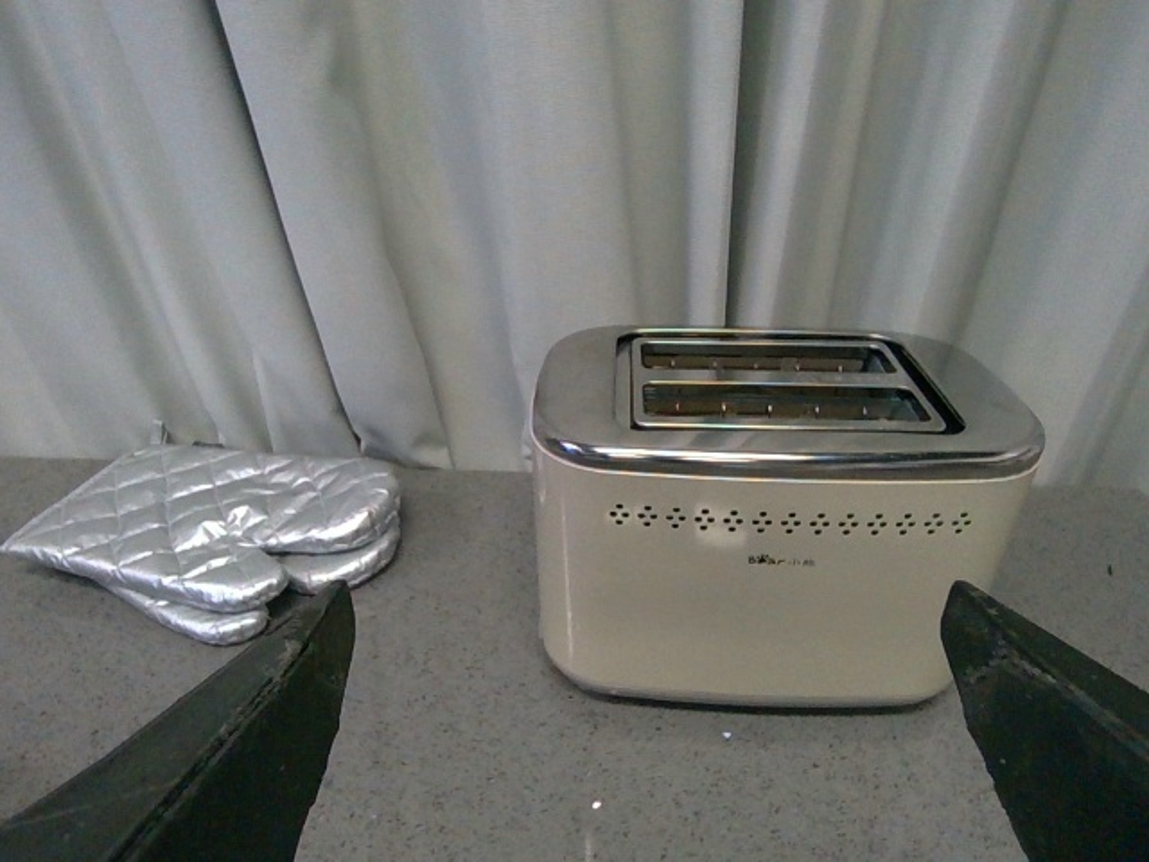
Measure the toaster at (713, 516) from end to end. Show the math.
Physical span ≈ 23.1 cm
Edge pixels: (535, 511), (1012, 525)
Span in pixels = √((1012 - 535)² + (525 - 511)²) = 477 px
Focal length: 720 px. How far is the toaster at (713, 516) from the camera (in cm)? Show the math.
Depth = focal length × physical span / span in pixels = 720 × 23.1 / 477 = 34.9 cm
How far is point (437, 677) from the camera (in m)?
0.44
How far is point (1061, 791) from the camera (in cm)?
7.8
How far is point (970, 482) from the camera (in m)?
0.32
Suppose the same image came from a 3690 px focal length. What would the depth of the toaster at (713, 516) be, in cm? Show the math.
Depth = focal length × physical span / span in pixels = 3690 × 23.1 / 477 = 178.7 cm
